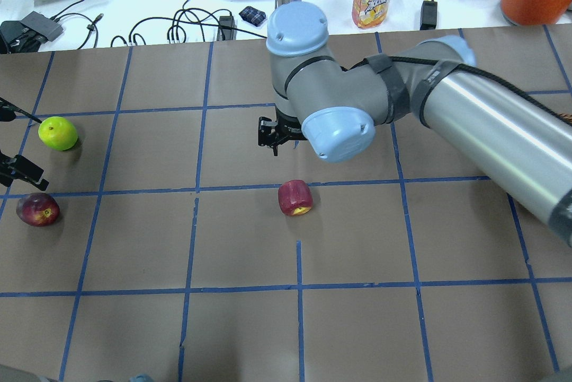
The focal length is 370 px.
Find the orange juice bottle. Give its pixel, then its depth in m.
(366, 14), 1.140 m
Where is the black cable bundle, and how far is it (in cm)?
(195, 19), 122.5 cm
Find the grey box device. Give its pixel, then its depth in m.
(28, 34), 1.228 m
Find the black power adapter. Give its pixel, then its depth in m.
(428, 20), 1.152 m
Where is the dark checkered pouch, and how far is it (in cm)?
(250, 14), 121.0 cm
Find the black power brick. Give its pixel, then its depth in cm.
(225, 20), 120.8 cm
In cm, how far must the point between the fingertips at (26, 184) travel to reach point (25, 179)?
7.4
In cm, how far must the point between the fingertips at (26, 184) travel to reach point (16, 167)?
11.8
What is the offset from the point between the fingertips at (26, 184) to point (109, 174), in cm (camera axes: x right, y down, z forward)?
11.1, -2.9, 13.6
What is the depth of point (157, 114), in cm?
99.0
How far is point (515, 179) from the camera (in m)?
0.325
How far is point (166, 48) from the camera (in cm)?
109.4
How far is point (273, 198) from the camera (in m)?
0.868
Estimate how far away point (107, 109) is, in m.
1.007
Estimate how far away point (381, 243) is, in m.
0.816
